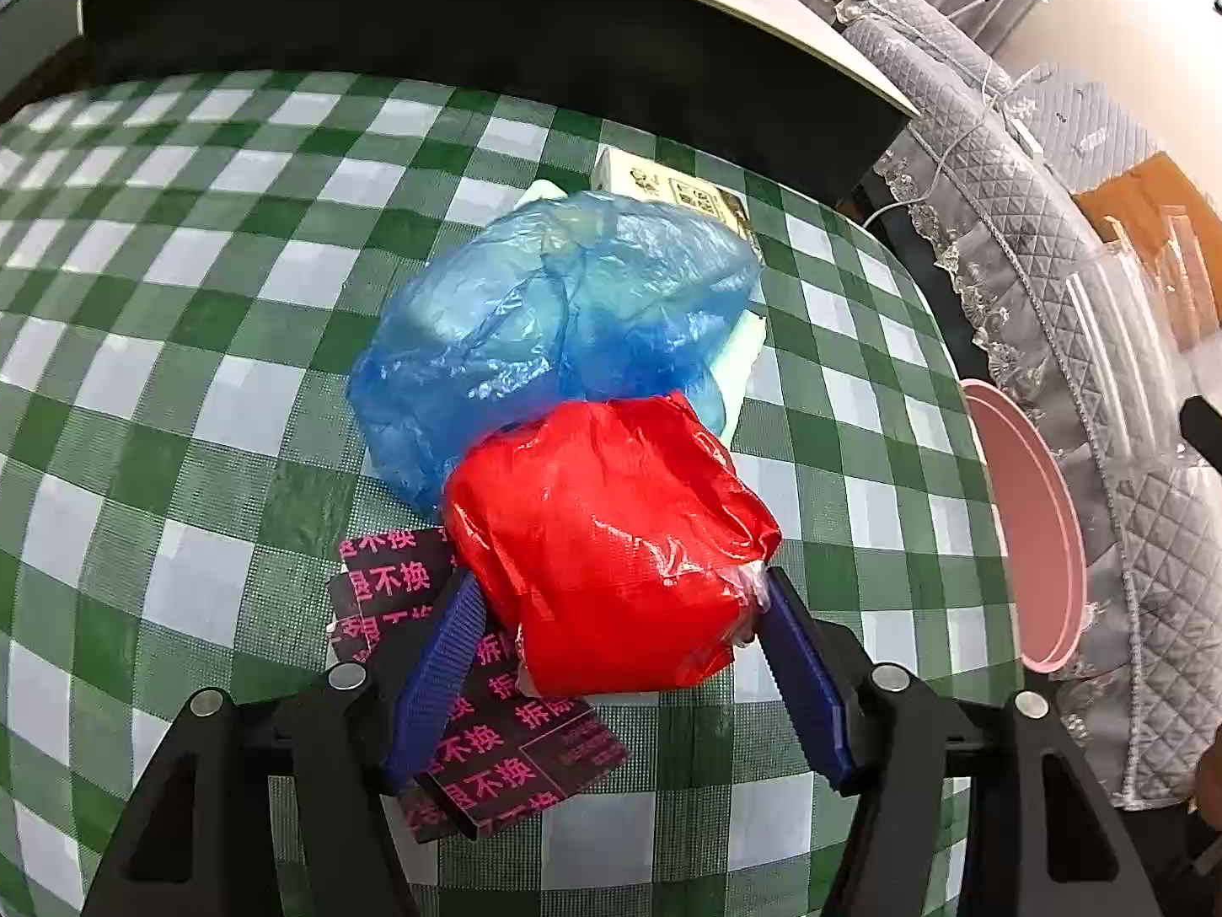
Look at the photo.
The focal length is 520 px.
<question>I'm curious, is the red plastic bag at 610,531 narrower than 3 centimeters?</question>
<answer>No.</answer>
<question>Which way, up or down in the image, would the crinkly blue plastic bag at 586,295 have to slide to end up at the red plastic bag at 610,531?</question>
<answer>down</answer>
